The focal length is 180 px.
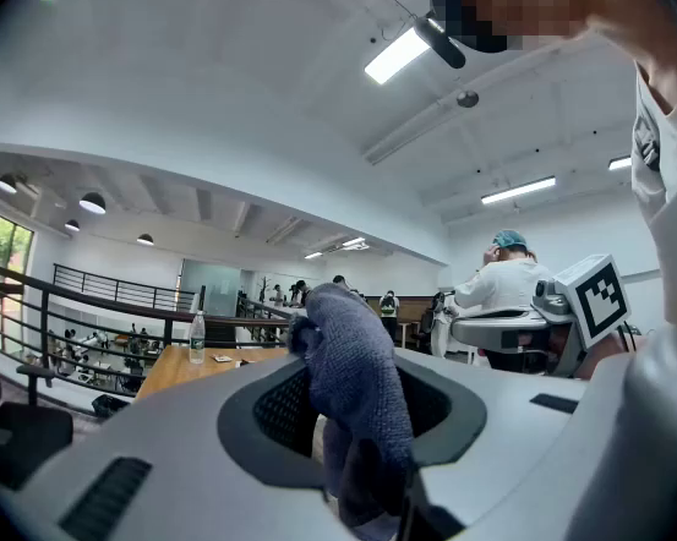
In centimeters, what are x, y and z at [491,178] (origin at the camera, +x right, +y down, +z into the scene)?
(264.2, -157.2, 240.8)

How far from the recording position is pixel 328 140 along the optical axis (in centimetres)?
221.6

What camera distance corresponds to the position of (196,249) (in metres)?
4.804

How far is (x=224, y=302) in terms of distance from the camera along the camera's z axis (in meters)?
5.609

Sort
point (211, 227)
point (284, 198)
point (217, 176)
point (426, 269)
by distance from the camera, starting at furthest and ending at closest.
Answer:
point (211, 227) > point (426, 269) > point (284, 198) > point (217, 176)

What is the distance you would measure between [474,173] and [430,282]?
263.7 centimetres

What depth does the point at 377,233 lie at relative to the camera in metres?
2.550

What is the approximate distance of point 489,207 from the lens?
123.21 inches

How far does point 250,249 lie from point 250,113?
4.632m

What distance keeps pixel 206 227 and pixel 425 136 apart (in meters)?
6.089

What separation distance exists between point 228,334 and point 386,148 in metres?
5.835

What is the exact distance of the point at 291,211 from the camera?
189.5cm

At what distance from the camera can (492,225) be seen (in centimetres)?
322.1

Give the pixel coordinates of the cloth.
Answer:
(355, 399)

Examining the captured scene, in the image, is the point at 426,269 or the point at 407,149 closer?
the point at 407,149

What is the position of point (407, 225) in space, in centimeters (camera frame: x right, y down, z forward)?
(119.0, -77.2, 303.4)

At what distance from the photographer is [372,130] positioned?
2.224 metres

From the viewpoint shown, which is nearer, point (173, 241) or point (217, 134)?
point (217, 134)
